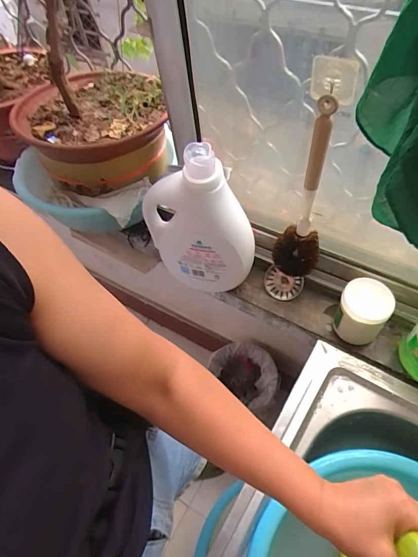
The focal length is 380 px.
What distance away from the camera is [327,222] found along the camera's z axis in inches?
32.69

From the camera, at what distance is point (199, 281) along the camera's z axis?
0.743 m

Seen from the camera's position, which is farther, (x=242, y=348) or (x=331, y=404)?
(x=242, y=348)

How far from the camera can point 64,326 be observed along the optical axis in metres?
0.283

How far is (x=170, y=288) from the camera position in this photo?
1.233 metres

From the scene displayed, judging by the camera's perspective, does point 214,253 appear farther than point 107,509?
Yes

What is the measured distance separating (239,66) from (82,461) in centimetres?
67.0

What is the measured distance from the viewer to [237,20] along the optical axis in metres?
0.602

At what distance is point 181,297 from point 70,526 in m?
0.938

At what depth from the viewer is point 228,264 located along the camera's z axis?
68.0cm

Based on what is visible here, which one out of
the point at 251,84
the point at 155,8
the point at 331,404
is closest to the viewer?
the point at 155,8

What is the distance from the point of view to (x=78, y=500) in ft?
1.022

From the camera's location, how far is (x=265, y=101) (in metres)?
0.714

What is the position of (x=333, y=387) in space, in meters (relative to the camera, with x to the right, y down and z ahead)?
(0.205, 0.180, 0.624)

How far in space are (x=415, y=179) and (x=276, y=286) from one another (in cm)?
44.7

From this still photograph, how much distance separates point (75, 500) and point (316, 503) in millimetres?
216

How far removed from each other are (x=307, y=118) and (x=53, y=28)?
453 mm

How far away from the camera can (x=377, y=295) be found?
2.058 feet

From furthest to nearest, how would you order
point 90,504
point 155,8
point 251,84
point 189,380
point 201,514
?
point 201,514 → point 251,84 → point 155,8 → point 189,380 → point 90,504

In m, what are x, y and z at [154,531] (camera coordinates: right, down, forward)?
(-0.056, 0.264, 0.398)

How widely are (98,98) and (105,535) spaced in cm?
73.4

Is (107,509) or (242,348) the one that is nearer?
(107,509)

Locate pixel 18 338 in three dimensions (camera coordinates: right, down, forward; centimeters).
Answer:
(-12.4, 3.9, 24.7)
